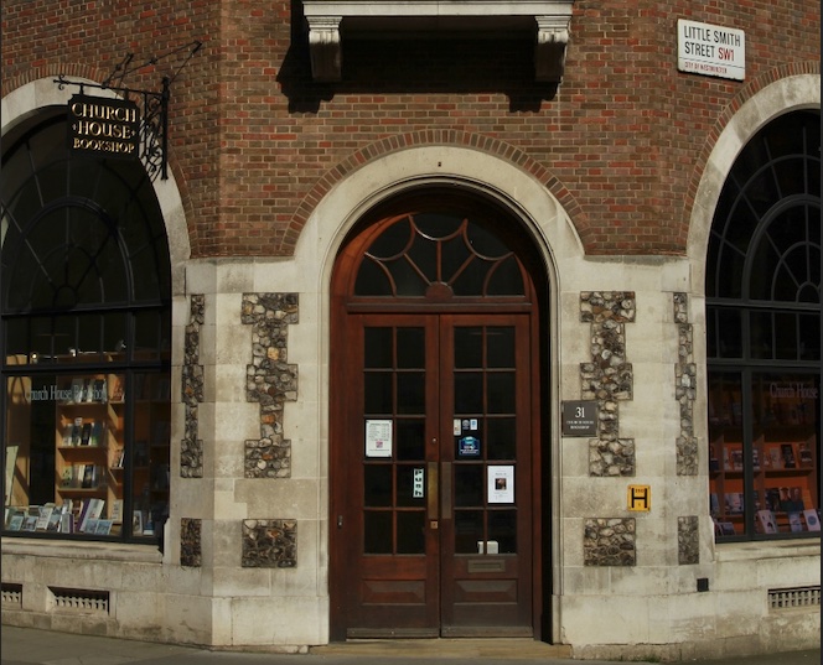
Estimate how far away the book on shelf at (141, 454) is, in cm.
1321.9
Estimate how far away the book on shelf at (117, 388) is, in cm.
1353.9
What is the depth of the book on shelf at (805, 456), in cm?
1386.7
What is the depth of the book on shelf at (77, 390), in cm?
1385.2
